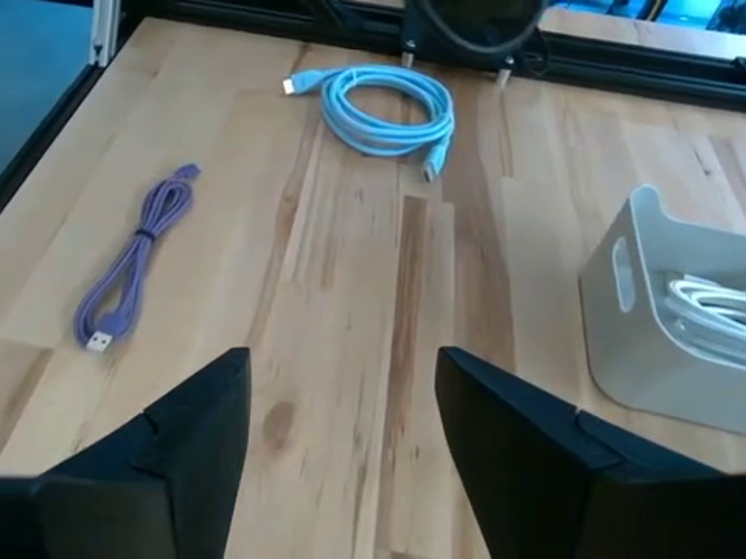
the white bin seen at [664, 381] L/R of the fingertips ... Right
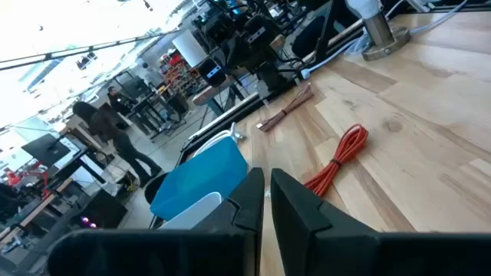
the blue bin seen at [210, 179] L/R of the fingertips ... Left
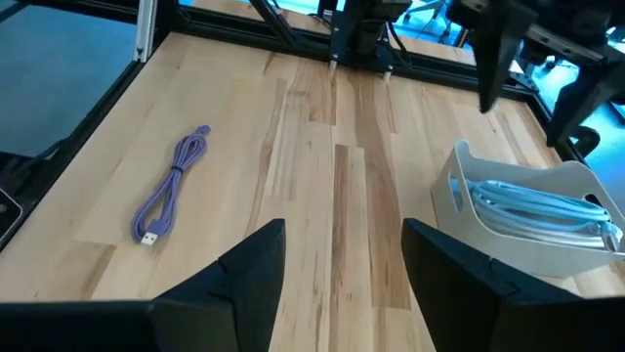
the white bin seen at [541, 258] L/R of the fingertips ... Right
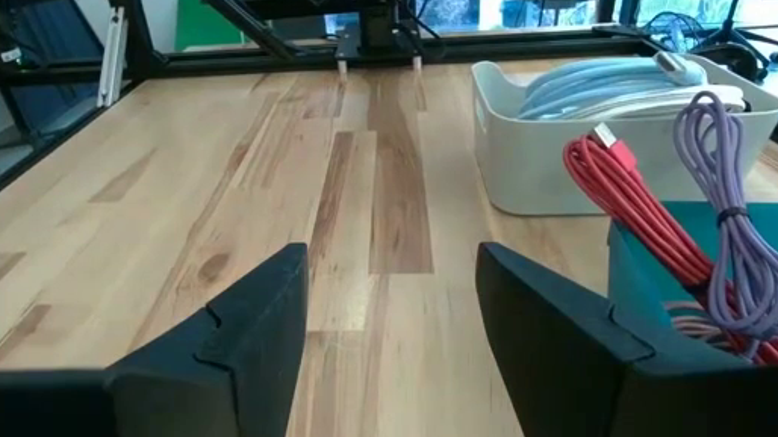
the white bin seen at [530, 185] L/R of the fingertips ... Right
